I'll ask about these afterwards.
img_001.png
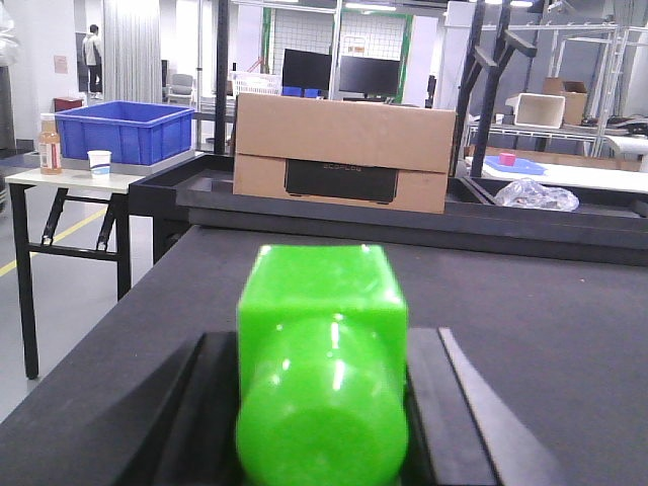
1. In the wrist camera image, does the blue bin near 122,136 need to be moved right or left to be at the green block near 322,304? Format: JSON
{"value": "right"}
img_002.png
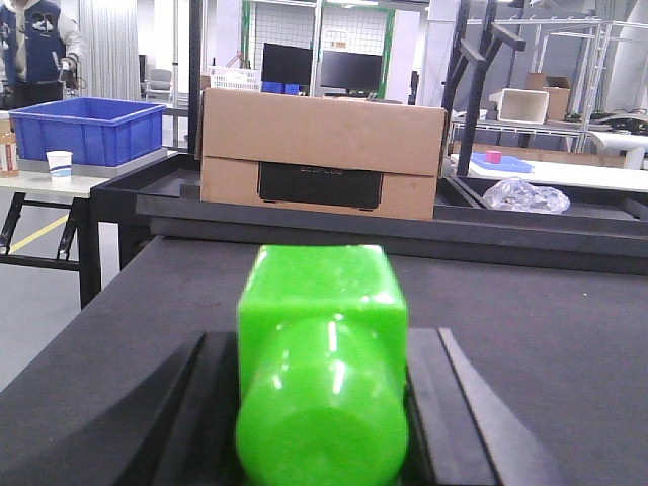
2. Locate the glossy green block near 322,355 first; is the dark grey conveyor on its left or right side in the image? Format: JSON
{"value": "right"}
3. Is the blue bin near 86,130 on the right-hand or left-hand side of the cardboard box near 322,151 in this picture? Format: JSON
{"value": "left"}
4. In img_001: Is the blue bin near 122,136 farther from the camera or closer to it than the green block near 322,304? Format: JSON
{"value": "farther"}
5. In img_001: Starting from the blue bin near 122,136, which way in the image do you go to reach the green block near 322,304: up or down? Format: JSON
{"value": "down"}
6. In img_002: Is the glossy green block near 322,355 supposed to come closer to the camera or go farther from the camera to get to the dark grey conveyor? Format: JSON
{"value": "farther"}
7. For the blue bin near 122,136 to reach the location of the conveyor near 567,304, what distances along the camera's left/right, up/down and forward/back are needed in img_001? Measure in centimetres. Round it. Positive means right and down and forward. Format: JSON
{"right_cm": 101, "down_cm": 40, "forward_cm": -69}
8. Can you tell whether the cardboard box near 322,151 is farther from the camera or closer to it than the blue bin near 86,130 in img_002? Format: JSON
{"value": "closer"}
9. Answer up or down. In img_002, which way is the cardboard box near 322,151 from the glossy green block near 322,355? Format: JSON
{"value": "up"}
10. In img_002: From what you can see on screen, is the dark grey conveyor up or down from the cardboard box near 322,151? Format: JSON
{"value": "down"}
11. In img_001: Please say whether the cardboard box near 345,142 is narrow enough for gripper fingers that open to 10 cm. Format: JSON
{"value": false}
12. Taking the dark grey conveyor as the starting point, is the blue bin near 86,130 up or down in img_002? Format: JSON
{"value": "up"}
